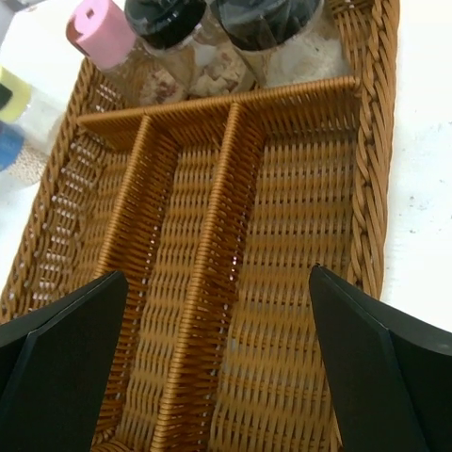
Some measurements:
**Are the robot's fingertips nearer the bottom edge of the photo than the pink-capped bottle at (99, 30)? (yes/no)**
Yes.

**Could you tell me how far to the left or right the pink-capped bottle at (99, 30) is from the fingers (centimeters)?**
9.2 centimeters left, roughly.

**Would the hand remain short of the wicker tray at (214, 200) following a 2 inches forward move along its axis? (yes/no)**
Yes.

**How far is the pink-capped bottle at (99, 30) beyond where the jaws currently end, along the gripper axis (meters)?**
The pink-capped bottle at (99, 30): 0.213 meters.

